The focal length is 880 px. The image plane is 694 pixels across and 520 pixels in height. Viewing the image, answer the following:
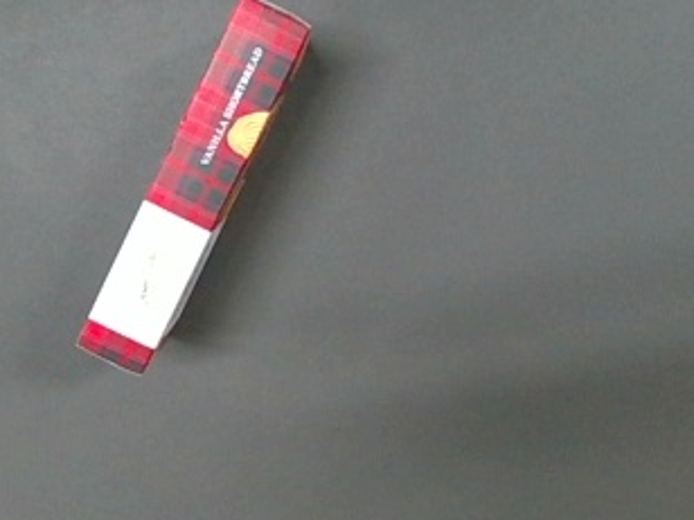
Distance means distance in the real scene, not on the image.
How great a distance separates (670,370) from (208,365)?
29.7 cm

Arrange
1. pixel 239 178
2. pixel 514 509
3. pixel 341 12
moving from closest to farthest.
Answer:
pixel 239 178, pixel 341 12, pixel 514 509

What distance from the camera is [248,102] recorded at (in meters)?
0.456

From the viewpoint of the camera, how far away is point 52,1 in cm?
52.4

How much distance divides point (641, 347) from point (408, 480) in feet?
0.563

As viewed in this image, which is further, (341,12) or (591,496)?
(591,496)

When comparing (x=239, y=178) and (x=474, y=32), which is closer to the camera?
(x=239, y=178)

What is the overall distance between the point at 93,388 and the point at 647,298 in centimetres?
36.0

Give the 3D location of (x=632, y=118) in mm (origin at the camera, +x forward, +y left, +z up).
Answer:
(556, -174, 87)

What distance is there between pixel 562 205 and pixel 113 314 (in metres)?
0.283

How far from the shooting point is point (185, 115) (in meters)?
0.505

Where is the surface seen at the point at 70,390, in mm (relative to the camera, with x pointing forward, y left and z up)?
(557, 181, -86)

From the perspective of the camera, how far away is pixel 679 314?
573 millimetres

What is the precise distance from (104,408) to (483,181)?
0.283m

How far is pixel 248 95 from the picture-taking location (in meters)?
0.456

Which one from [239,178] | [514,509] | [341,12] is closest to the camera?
[239,178]

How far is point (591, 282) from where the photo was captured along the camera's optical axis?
1.862ft

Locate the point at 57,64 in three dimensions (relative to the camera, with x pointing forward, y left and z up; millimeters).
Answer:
(530, 180, 121)

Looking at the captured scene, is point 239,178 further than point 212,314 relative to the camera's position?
No

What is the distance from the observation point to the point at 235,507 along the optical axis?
0.573 m

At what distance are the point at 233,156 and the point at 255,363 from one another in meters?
0.158

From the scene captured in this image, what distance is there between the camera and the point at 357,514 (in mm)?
579

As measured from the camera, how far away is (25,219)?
1.777 ft
